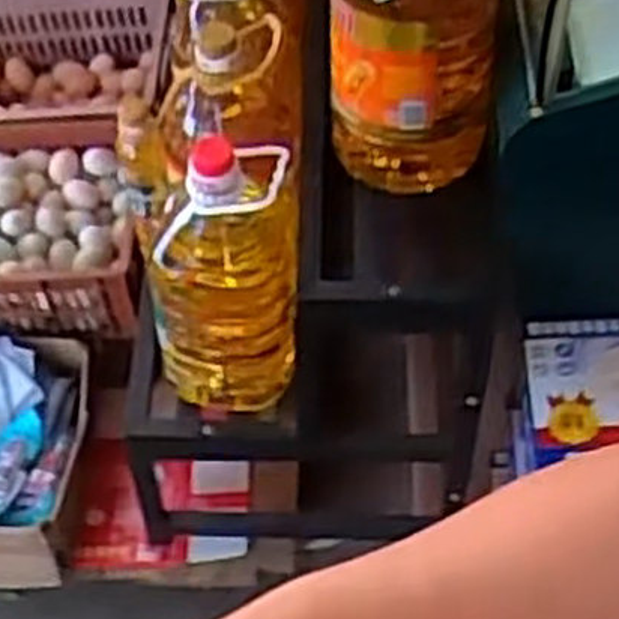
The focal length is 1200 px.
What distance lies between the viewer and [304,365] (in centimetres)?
121.5

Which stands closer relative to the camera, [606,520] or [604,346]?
[606,520]

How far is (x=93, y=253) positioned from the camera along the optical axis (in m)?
1.630

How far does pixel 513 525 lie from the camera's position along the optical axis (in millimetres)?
489

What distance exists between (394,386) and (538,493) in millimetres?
782

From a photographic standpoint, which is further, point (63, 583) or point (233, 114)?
point (63, 583)

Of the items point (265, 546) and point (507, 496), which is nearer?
point (507, 496)

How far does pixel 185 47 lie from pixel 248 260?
0.916 ft

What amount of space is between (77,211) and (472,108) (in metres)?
0.669

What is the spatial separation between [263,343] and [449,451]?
0.884 ft

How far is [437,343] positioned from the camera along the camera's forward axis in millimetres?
1218

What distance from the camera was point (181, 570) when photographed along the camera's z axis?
152.6 cm

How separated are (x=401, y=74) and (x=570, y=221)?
206 mm

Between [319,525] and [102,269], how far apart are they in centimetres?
43.6

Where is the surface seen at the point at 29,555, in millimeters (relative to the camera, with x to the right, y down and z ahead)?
(-346, 304, 1461)

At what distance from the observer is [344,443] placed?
1345mm

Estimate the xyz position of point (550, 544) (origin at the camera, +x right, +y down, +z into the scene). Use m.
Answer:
(0.096, 0.094, 0.481)

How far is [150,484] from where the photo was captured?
146.4 cm

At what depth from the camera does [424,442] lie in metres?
1.353

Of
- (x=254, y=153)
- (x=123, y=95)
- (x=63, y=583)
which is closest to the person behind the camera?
(x=254, y=153)

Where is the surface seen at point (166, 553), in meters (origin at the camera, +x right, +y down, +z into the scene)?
(-0.184, 0.313, 1.522)

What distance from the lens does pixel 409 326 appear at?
3.908ft

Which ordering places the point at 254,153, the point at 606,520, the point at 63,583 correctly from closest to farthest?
the point at 606,520 → the point at 254,153 → the point at 63,583
